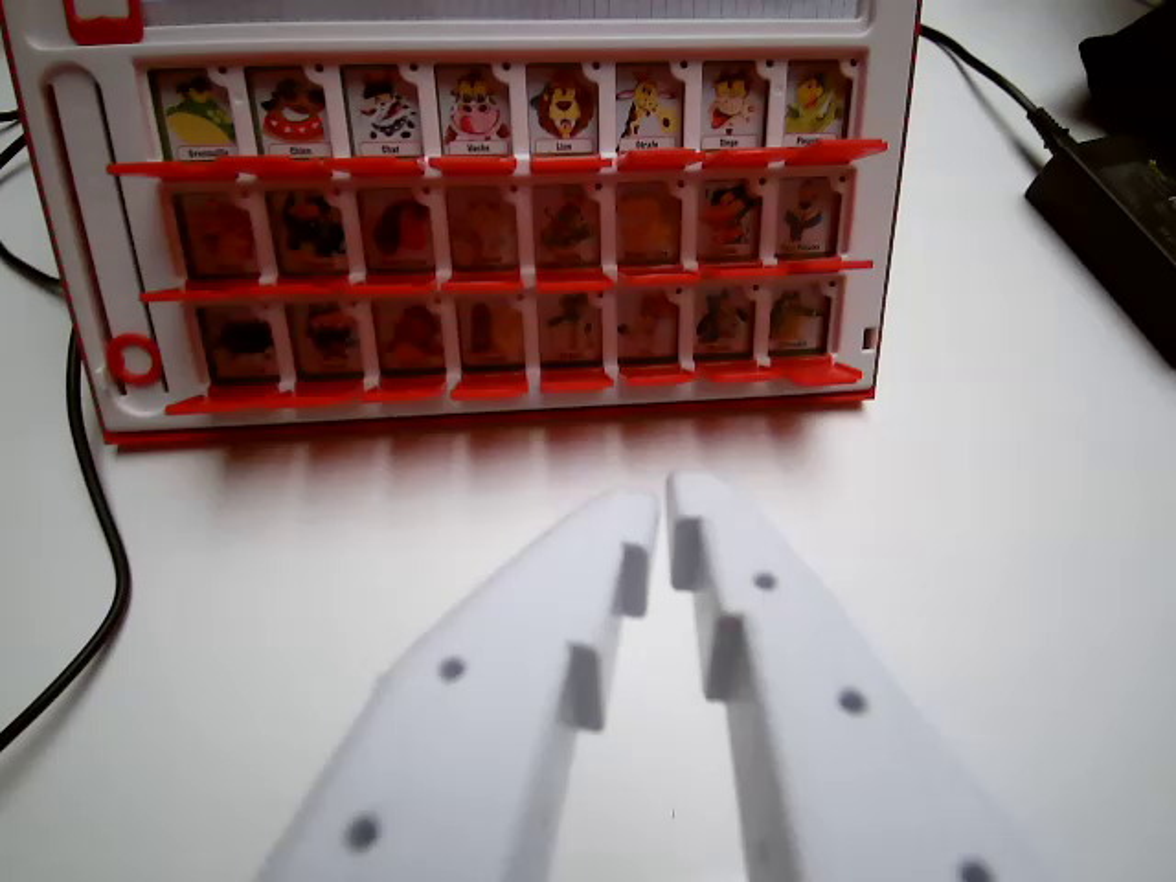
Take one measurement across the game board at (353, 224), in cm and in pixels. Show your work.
Real span ≈ 30.7 cm
Endpoints: (46, 224), (895, 224)
Span in the image = 895 − 46 = 849 px
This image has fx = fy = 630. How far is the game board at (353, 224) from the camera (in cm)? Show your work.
Distance from the camera = focal length × real span ÷ span in the image = 630 × 30.7 ÷ 849 = 22.8 cm
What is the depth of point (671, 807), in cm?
19.7
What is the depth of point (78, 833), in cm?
18.5
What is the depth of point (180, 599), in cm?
22.3
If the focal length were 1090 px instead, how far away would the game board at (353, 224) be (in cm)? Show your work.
Distance from the camera = focal length × real span ÷ span in the image = 1090 × 30.7 ÷ 849 = 39.4 cm
